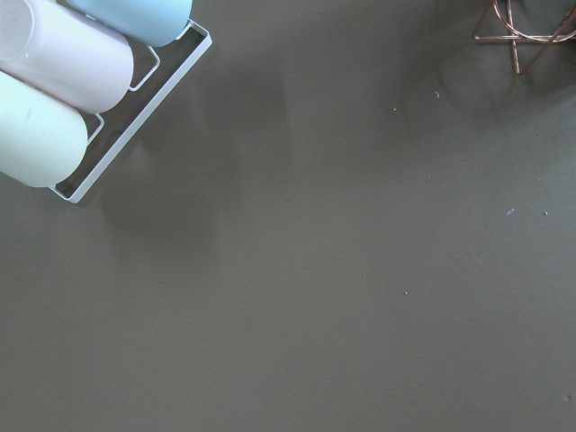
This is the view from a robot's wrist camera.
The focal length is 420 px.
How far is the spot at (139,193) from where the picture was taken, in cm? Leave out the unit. 42.4
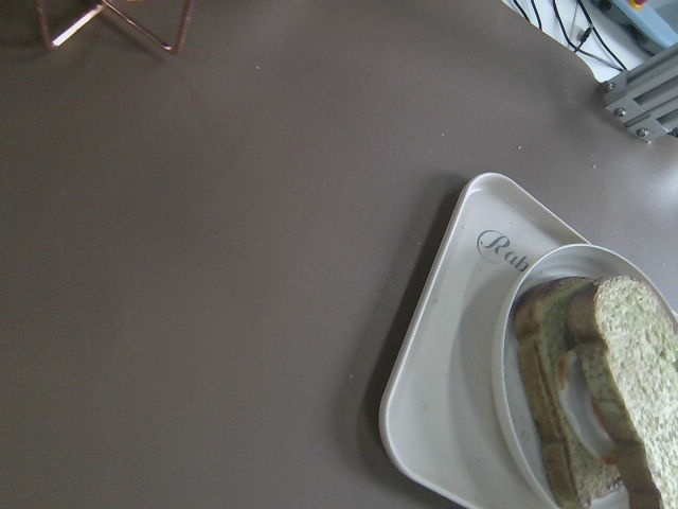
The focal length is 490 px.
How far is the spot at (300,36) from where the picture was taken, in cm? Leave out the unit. 32.3
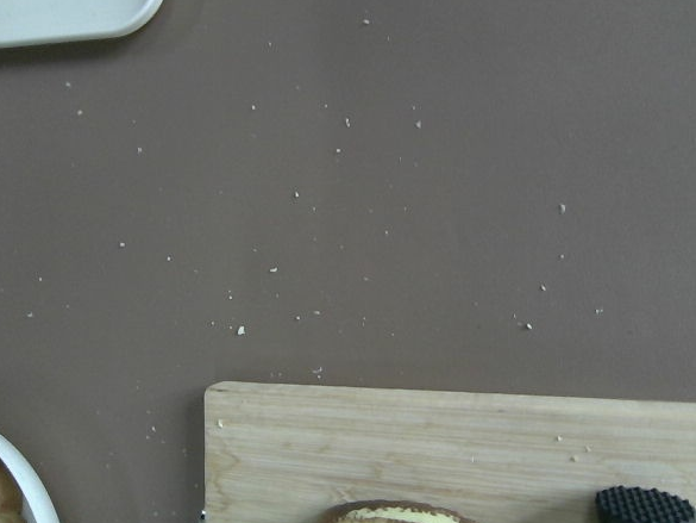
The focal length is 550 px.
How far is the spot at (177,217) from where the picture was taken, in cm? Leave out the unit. 30.6
